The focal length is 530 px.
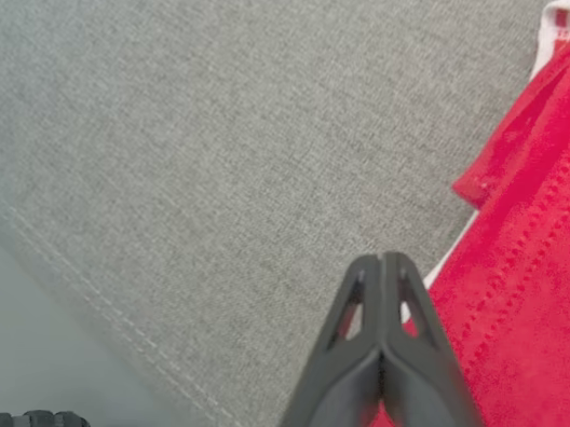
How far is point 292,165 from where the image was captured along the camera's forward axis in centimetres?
18.1

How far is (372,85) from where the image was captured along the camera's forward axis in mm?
179

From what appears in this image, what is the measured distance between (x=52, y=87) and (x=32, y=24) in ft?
0.109

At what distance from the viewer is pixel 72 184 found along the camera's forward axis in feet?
0.687

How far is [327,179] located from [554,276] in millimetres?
77

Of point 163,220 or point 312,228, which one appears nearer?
point 312,228

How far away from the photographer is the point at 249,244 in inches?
7.07

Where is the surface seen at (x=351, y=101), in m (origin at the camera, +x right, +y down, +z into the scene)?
(0.023, -0.038, 0.181)

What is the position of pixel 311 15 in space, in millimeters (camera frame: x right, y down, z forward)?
(10, -72, 195)

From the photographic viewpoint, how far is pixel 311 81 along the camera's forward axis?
18.8cm

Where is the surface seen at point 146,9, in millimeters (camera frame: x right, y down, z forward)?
(-54, -80, 220)

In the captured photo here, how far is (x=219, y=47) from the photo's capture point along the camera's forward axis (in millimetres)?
204

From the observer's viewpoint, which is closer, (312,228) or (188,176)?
(312,228)

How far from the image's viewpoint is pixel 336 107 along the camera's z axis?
182 mm

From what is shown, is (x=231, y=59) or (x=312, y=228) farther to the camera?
(x=231, y=59)

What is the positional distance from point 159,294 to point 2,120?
10.3 centimetres

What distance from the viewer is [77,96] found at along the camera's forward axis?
218 mm

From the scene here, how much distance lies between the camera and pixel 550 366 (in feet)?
0.411

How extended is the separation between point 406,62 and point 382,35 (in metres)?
0.014

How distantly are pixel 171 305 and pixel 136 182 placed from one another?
0.155 ft

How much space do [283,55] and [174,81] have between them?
43 millimetres
